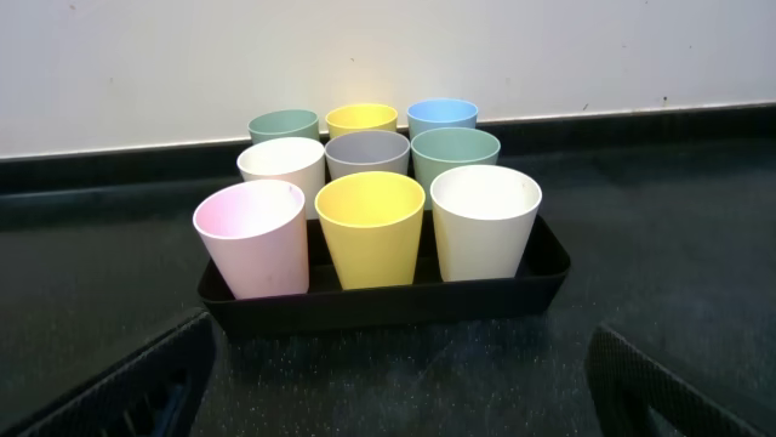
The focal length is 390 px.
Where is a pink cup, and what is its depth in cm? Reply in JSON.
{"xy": [252, 237], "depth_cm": 23.7}
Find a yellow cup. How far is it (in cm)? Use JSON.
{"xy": [369, 227], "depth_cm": 23.7}
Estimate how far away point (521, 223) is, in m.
0.249
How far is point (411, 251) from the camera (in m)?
0.270
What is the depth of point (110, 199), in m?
0.466
